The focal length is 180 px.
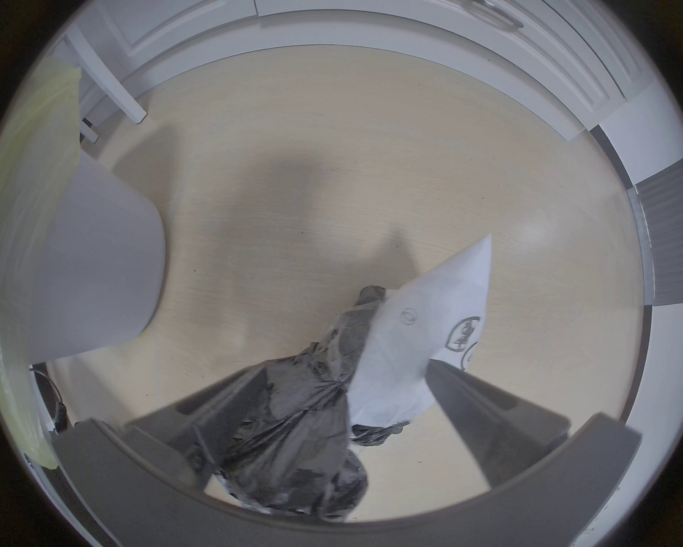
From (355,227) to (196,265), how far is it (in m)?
0.16

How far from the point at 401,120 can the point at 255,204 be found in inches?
7.89

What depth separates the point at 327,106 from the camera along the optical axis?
181mm

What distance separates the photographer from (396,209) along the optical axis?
0.17 m

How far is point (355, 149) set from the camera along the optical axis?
17.4cm

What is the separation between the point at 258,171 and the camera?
6.66 inches

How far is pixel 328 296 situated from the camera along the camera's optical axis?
15.6 centimetres

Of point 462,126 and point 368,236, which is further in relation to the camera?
point 462,126

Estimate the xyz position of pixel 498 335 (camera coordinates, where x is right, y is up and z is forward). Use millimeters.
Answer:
(167, -66, 154)

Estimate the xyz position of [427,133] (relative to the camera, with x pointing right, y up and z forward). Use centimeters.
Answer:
(10.6, 17.2, 18.0)

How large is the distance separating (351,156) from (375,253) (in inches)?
4.17

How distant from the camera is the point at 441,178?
173mm

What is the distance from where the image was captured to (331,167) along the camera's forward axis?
0.17m

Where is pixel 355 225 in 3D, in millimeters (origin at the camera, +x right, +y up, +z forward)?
(13, 43, 164)

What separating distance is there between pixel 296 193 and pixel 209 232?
0.10 meters

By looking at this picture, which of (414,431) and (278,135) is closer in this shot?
(414,431)

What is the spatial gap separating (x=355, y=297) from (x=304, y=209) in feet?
0.30

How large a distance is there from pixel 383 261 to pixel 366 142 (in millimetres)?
134

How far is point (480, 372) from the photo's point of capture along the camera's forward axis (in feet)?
0.49

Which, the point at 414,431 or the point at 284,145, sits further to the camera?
the point at 284,145

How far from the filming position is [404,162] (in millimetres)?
173
